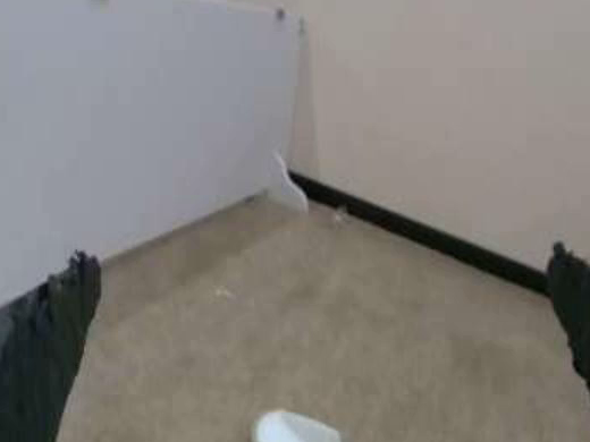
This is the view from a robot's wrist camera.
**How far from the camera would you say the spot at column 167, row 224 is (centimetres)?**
126.0 centimetres

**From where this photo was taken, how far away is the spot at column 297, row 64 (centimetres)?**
172.3 centimetres

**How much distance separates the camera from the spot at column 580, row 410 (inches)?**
41.7 inches

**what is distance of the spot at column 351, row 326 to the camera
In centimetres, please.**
114.2 centimetres

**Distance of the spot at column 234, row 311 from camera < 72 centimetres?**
no

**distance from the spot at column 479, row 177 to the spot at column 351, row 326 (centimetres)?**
62.8 centimetres

